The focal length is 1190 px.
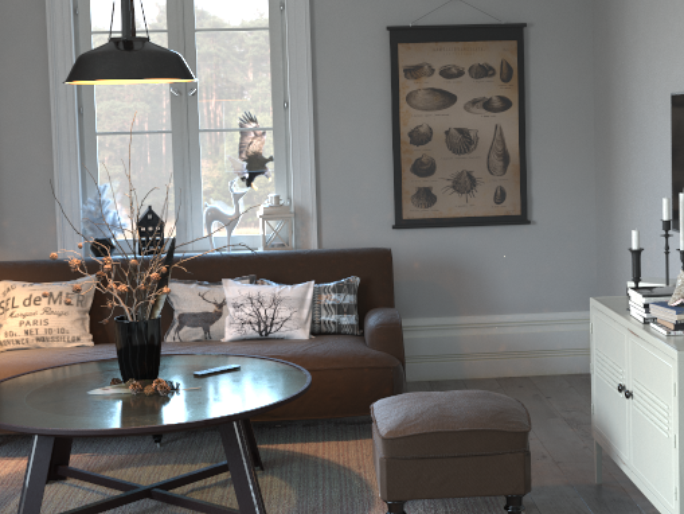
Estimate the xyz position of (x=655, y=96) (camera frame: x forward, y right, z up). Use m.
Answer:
(5.49, 1.47, 0.75)

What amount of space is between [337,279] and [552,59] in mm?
1807

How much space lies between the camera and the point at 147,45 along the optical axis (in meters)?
4.46

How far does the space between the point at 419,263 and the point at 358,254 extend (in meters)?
0.70

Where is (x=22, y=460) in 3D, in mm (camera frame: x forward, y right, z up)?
(5493, -1434, -912)

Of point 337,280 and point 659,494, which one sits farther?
point 337,280

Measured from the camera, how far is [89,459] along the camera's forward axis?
5.46 metres

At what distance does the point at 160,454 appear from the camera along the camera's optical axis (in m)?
5.50

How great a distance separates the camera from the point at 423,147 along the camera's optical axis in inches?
263

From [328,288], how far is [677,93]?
6.52ft

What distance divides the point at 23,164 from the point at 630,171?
3.30 meters

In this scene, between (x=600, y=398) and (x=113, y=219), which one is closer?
(x=600, y=398)

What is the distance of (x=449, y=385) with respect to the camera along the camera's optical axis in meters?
6.68

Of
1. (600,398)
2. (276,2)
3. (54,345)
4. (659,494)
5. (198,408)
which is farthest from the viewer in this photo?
(276,2)

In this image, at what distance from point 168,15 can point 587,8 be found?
236 centimetres

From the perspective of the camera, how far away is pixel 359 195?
22.1ft

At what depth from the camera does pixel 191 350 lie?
5.65 metres

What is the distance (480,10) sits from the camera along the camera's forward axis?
6.63m

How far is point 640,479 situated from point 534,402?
2.08 meters

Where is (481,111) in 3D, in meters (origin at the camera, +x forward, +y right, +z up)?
(6.66, 0.79, 0.82)

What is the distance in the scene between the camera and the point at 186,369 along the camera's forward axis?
4997 millimetres

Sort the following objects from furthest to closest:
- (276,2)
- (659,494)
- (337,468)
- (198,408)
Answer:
(276,2) → (337,468) → (198,408) → (659,494)

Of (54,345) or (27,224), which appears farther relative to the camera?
(27,224)
